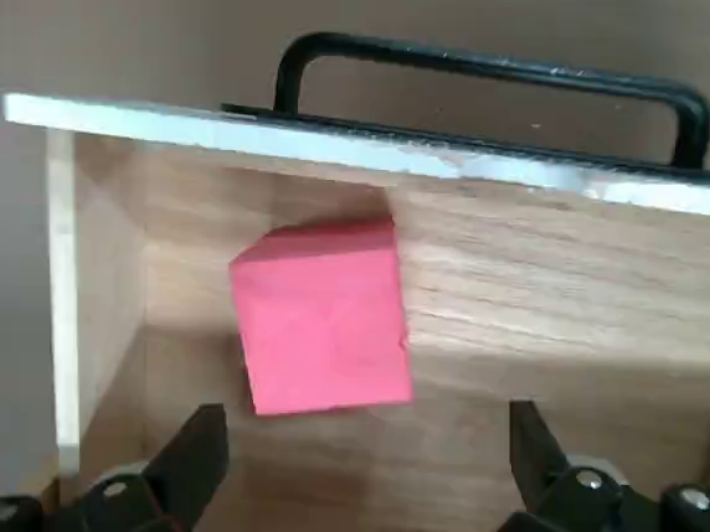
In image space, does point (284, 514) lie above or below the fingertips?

below

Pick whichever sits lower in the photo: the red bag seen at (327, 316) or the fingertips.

the fingertips

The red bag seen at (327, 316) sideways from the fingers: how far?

left 0.016 m

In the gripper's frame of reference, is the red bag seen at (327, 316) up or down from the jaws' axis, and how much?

up 0.026 m

